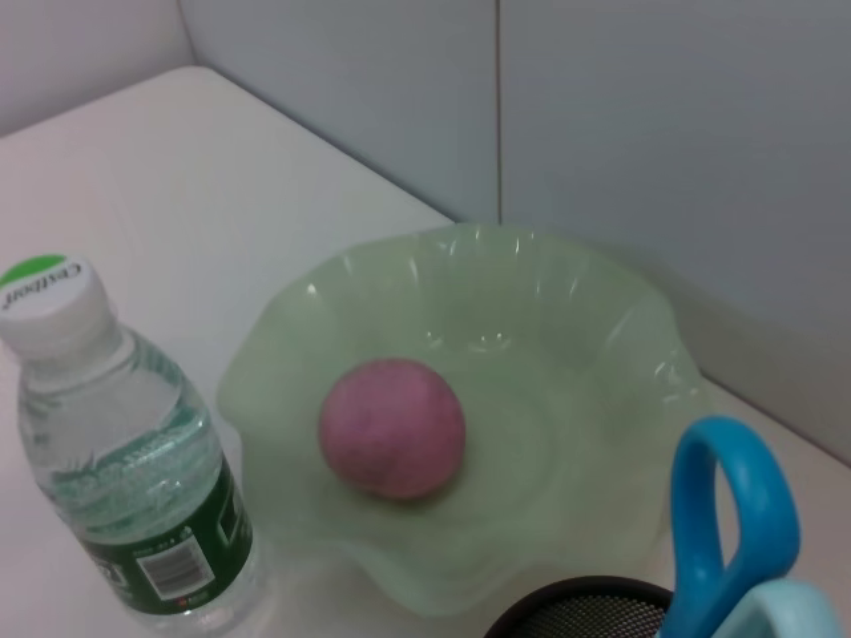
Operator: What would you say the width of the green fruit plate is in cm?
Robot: 19.6 cm.
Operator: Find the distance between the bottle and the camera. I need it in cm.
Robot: 26.1 cm.
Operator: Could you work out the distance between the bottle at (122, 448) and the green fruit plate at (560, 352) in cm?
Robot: 22.7 cm.
